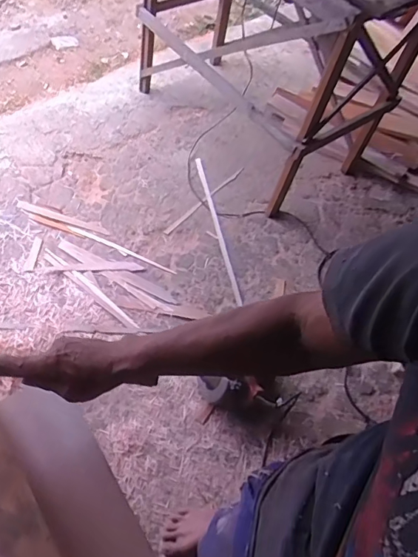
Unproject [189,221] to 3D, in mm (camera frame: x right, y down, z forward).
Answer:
(-83, -216, 1726)

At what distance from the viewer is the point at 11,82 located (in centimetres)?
204.1

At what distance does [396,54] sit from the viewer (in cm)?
149.8

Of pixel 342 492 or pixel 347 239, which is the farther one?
pixel 347 239

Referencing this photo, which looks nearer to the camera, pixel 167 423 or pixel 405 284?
pixel 405 284

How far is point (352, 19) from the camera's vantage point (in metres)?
1.179

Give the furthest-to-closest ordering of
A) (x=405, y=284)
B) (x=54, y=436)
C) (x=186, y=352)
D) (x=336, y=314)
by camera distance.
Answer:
(x=54, y=436), (x=186, y=352), (x=336, y=314), (x=405, y=284)

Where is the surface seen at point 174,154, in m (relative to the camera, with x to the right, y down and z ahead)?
(-0.151, -0.516, 1.891)

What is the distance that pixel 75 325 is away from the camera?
57.08 inches

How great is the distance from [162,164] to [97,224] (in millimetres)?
397

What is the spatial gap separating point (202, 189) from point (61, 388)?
138.3cm

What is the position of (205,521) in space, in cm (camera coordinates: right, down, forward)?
(-1.9, 63.3, 123.0)

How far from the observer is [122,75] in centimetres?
202.0

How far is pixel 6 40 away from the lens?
2149mm

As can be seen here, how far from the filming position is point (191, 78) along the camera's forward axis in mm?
1990

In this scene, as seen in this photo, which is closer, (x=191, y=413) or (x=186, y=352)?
(x=186, y=352)

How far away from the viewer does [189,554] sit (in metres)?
1.187

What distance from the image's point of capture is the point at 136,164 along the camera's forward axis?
1.822 meters

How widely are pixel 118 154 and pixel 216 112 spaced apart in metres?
0.522

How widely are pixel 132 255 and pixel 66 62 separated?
1.248 metres

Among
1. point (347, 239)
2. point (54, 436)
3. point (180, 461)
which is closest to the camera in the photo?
point (54, 436)

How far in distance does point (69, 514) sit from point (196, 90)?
181.2 centimetres

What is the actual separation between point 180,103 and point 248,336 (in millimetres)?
1717
